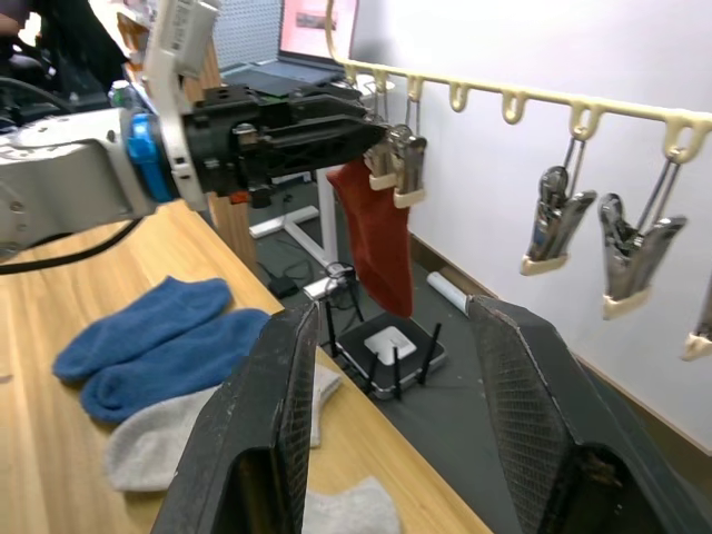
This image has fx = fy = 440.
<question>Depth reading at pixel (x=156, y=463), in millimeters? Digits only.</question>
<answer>353</answer>
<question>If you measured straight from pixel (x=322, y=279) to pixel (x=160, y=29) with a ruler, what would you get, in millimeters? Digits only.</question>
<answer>1275</answer>
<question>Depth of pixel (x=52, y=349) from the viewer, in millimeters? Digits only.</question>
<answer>462</answer>
